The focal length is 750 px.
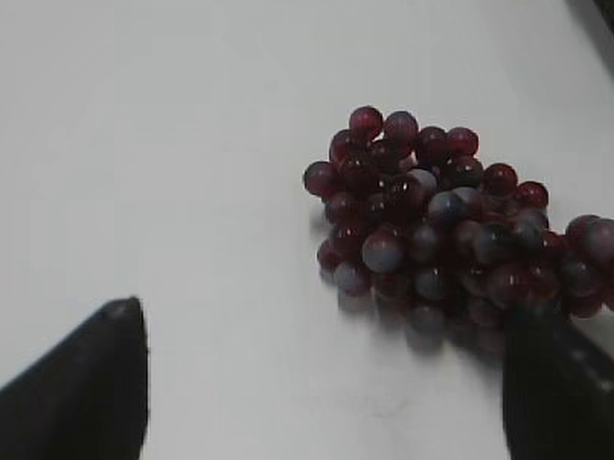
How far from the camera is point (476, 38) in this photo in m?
0.50

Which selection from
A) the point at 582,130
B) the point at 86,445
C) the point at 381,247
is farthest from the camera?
the point at 582,130

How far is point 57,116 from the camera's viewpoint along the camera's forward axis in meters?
0.47

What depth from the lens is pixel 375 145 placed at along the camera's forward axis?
41.7cm

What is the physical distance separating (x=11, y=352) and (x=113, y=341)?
0.30 meters

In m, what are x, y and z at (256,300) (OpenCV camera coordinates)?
(-0.026, 0.036, 0.392)

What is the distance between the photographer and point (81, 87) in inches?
18.98

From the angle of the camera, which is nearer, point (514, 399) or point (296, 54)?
point (514, 399)

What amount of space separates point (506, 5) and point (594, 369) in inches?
18.63

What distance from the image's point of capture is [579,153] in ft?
1.45

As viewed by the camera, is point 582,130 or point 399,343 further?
point 582,130

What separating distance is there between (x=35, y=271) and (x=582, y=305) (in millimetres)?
276

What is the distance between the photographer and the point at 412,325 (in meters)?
0.38

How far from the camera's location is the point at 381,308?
1.269 ft

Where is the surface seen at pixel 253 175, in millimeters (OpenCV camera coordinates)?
(-31, -32, 438)

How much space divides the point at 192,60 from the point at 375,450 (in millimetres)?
280

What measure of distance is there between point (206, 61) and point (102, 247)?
153 mm

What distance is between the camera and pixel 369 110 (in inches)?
16.54

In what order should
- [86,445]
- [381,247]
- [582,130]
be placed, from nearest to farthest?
[86,445] < [381,247] < [582,130]

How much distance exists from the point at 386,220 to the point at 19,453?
0.31 m

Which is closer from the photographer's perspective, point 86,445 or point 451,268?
point 86,445

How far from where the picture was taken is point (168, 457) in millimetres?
349

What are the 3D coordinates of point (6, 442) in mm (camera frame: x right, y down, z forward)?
(-31, 22, 81)
